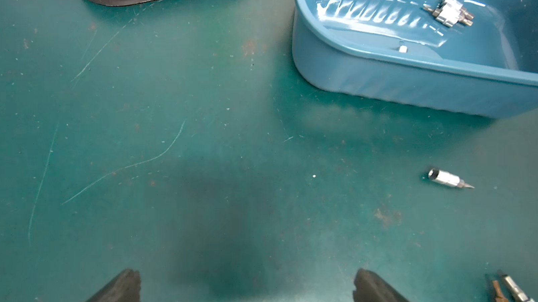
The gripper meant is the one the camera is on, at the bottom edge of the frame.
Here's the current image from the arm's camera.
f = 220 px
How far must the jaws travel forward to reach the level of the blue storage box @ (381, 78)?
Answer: In the pointing direction, the distance still to close between the jaws and the blue storage box @ (381, 78) is 11.3 cm.
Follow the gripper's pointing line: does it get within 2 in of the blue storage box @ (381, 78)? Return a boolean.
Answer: False
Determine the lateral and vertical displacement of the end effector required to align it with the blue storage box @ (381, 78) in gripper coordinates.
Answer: Aligning the claw with the blue storage box @ (381, 78) in gripper coordinates takes 10.0 cm right and 6.2 cm up.
